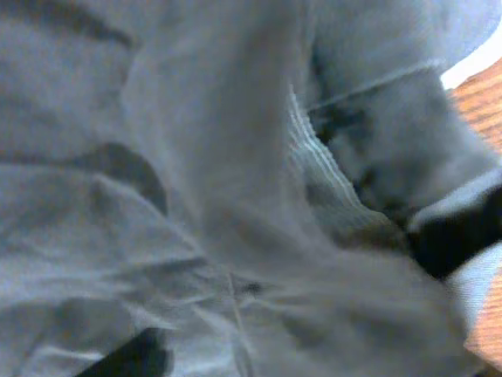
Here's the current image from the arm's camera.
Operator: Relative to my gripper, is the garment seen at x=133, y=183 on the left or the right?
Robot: Left
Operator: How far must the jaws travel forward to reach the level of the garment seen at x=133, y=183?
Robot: Roughly 2.9 centimeters
